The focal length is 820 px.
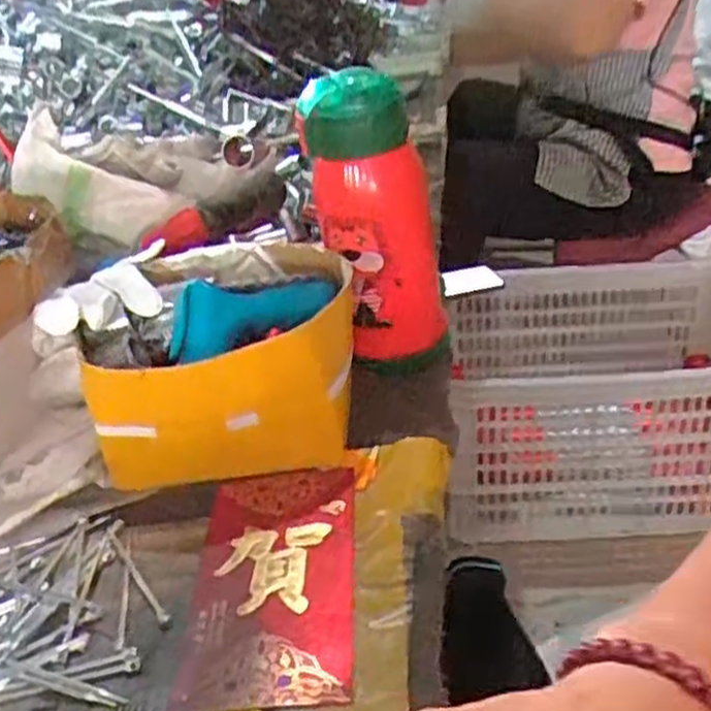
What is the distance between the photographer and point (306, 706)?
0.375 m

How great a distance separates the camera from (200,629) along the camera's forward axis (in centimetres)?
42.1

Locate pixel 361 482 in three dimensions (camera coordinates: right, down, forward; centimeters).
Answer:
(0.4, 7.8, 50.2)

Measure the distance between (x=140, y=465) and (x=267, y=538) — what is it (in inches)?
4.24

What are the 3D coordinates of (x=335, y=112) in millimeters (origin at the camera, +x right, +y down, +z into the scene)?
(-13, -165, 557)

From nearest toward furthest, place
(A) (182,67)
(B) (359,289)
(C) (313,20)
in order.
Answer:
1. (B) (359,289)
2. (A) (182,67)
3. (C) (313,20)

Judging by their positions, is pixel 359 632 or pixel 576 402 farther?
pixel 576 402

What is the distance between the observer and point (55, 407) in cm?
62.4

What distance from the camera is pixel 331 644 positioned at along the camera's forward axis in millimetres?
396

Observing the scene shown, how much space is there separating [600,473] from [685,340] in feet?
1.128

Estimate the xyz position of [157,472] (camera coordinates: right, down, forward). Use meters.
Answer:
(-0.127, 0.075, 0.526)

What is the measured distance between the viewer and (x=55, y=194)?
738 millimetres

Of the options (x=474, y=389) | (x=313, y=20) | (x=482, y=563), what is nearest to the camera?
(x=482, y=563)

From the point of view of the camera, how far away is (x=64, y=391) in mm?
607

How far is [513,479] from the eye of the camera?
3.990ft

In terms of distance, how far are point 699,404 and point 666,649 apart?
922 mm

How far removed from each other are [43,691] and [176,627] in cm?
6.8

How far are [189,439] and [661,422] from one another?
838mm

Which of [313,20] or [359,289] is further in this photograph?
[313,20]

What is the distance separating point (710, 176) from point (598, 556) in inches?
34.66

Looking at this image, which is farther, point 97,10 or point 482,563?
point 97,10

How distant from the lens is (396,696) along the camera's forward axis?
0.370 m

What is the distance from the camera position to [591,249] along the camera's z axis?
1.393 meters
